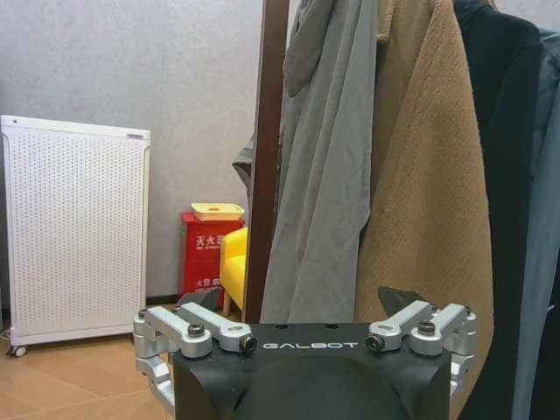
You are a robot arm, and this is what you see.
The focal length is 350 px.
Input: Give the depth of the spot at pixel (205, 346) relative to the camera.
Output: approximately 11.5 cm
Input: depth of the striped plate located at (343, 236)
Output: not in this picture
Input: Estimate depth: the long tan coat located at (423, 175).
Output: approximately 36.5 cm
Input: Work out how far the spot at pixel (346, 290) is from the camera's viewpoint.
Output: approximately 35.9 cm
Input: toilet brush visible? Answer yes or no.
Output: no
